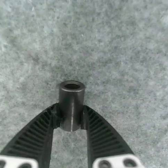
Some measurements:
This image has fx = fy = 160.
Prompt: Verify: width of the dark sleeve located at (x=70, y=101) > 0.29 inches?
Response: Yes

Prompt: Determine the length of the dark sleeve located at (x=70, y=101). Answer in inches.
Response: 1.6

